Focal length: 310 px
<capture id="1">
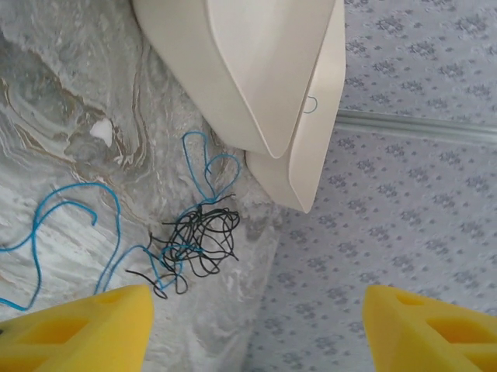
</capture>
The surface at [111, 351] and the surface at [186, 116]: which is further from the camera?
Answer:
surface at [186, 116]
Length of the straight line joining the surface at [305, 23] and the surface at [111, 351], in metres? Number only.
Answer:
0.51
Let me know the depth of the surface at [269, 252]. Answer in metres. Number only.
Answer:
0.69
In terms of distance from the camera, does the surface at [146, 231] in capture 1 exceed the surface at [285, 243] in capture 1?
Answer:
No.
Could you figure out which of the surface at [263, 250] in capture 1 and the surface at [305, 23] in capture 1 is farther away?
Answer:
surface at [263, 250] in capture 1
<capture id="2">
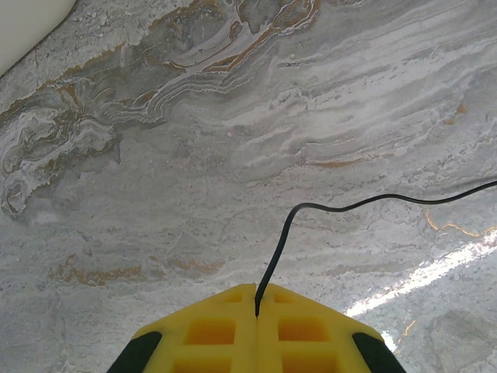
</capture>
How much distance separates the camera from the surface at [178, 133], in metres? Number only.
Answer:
0.18
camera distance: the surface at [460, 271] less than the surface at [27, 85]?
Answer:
Yes.
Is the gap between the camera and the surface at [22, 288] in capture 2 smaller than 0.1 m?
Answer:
No.
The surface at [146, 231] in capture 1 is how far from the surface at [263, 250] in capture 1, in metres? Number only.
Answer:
0.39
